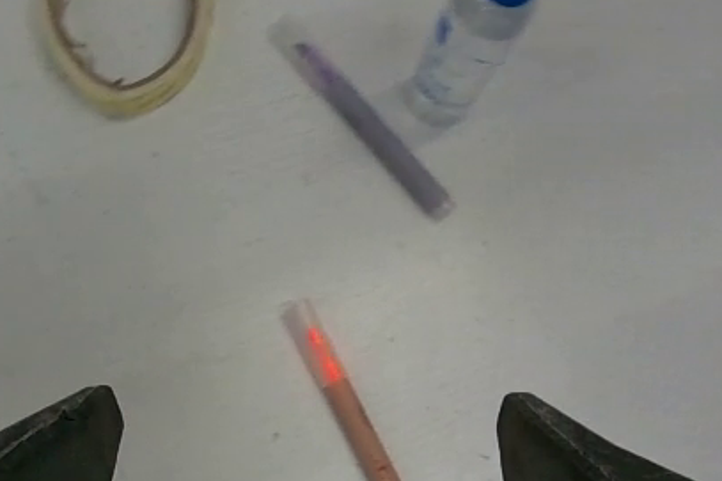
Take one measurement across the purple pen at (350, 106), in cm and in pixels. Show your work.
Real size ≈ 12.2 cm
Edges: (277, 25), (447, 213)
Apparent size = √((447 − 277)² + (213 − 25)²) = 253 px
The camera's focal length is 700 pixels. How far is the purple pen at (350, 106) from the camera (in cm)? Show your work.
Distance from the camera = focal length × real size ÷ apparent size = 700 × 12.2 ÷ 253 = 33.8 cm
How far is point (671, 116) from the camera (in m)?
0.35
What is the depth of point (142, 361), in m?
0.30
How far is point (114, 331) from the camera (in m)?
0.30
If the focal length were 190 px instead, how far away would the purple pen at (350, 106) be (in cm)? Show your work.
Distance from the camera = focal length × real size ÷ apparent size = 190 × 12.2 ÷ 253 = 9.2 cm
